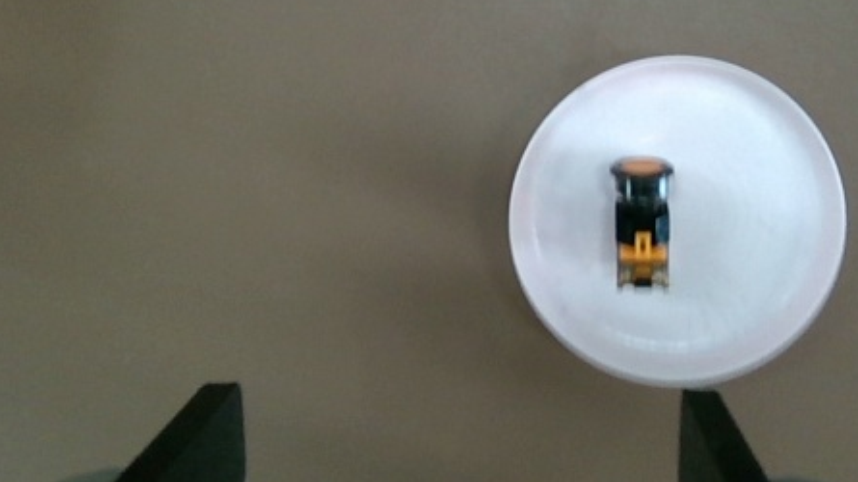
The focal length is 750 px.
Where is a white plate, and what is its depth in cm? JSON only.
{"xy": [758, 211], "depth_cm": 42.2}
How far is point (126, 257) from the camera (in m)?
0.469
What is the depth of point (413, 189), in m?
0.447
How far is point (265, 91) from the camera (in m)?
0.449
